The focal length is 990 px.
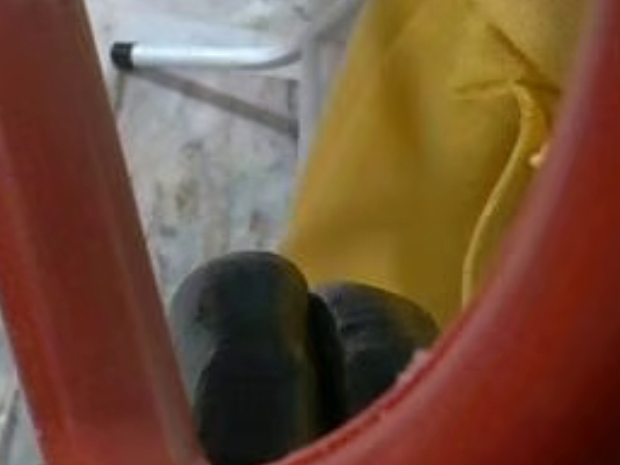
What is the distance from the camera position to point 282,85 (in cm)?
107.4

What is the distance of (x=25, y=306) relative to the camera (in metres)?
0.060

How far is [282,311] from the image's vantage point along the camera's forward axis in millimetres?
84

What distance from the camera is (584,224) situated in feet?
0.168

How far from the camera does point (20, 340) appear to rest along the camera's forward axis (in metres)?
0.061

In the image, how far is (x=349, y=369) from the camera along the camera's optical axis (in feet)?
0.254

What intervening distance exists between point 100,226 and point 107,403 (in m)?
0.011

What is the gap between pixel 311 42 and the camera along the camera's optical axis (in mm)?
1129

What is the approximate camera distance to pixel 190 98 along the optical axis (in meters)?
1.039

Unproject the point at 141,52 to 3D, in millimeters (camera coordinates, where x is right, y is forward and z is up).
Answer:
(-179, 1039, 191)

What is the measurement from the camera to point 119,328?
0.060m

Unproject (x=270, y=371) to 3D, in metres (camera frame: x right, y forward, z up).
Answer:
(-0.003, 0.073, -0.010)

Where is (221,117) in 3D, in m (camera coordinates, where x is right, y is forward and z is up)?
(-0.094, 1.032, 0.120)
